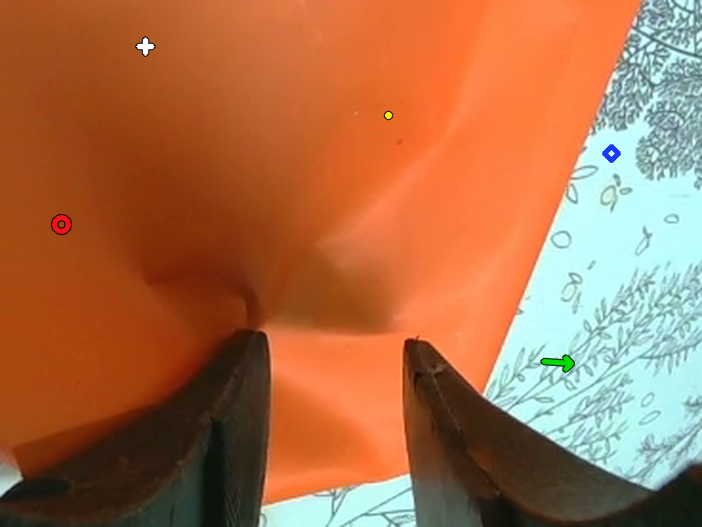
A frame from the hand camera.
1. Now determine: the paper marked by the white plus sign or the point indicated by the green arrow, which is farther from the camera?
The point indicated by the green arrow is deeper.
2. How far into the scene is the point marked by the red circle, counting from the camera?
Roughly 0.119 m from the viewpoint.
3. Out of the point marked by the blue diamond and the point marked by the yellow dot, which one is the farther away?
The point marked by the blue diamond is the more distant one.
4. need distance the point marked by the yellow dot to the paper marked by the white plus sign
~0.049 m
